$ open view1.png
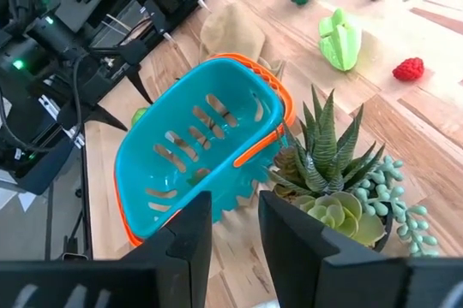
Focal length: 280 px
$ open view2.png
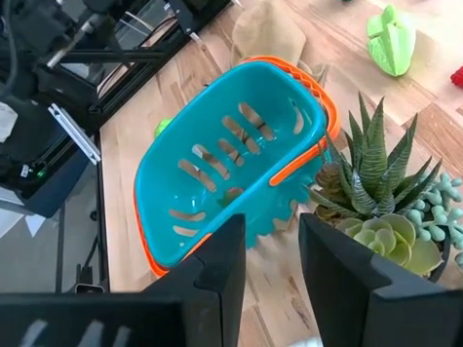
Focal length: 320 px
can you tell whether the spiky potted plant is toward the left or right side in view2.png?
right

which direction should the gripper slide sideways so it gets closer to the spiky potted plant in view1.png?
right

